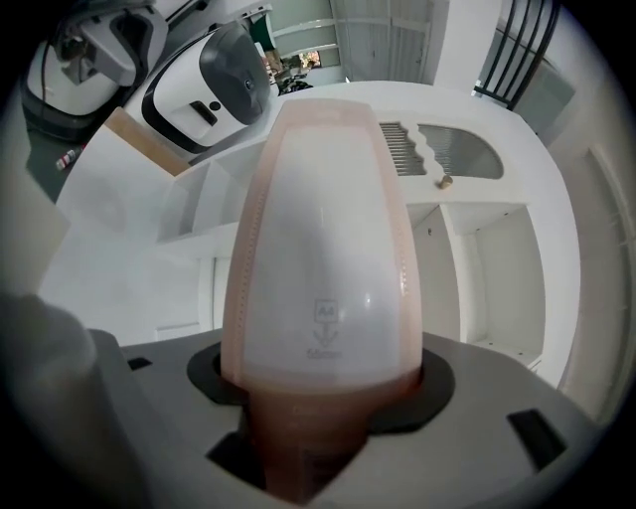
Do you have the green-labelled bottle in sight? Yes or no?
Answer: no
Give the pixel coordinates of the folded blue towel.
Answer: I can't spot any folded blue towel.
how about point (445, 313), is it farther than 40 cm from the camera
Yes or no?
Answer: no
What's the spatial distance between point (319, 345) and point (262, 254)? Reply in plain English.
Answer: About 5.5 cm apart.
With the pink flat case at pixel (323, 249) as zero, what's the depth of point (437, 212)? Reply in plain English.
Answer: Point (437, 212) is farther by 15.5 cm.
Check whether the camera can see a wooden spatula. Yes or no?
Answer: no
